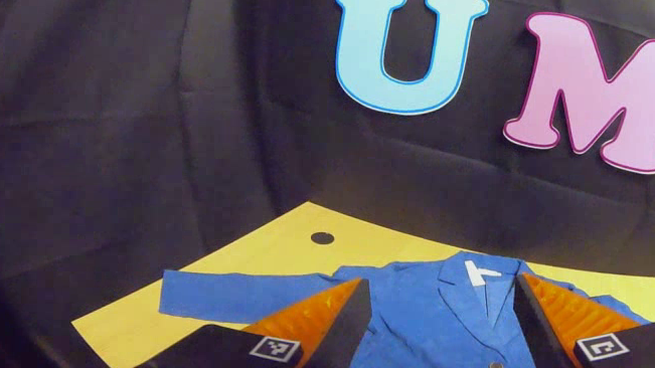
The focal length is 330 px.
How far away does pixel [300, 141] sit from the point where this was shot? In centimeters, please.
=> 85.6 centimeters.
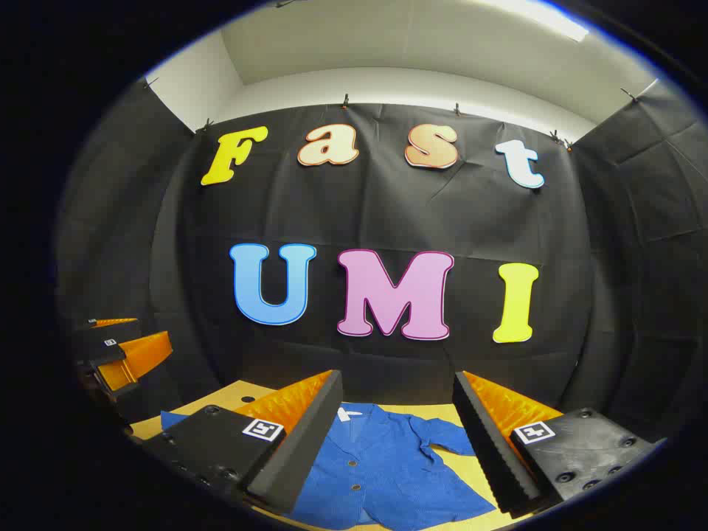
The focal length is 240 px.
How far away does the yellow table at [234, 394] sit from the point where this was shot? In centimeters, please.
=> 68.4 centimeters.
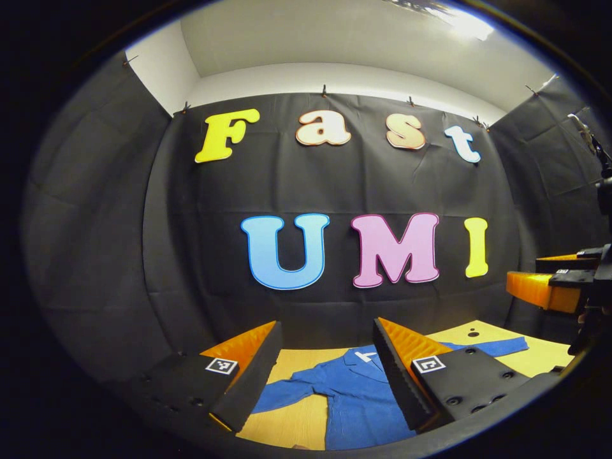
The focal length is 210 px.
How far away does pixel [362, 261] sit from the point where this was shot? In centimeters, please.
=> 72.0 centimeters.
